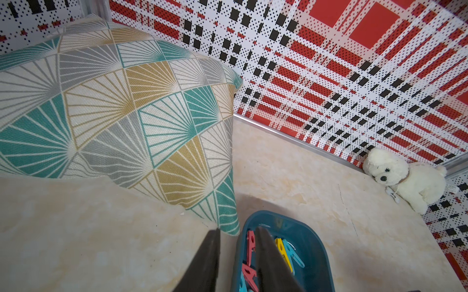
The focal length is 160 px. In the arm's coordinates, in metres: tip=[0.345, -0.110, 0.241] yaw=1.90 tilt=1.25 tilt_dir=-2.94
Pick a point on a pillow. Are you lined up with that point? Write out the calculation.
Pillow: at (116, 104)
Spot straight below the gripper: (180, 282)
Offset right in the image ≈ -0.135 m
Offset up in the image ≈ 0.146 m
Image right, in the arm's axes = (cos(yaw), sin(yaw)) = (cos(1.90), sin(1.90)) = (-0.323, 0.946)
Image up, in the arm's axes = (-sin(yaw), cos(yaw)) = (-0.946, -0.323)
Move = offset right × image right + offset up × image up = -0.135 × (-0.323, 0.946) + 0.146 × (-0.946, -0.323) = (-0.095, -0.175) m
Target = tip + move = (0.345, -0.110) + (-0.095, -0.175) = (0.250, -0.285) m
Distance to move = √((-0.095)² + (-0.175)²) = 0.199 m
Lined up (within 0.02 m)? 0.199 ≥ 0.02, so no
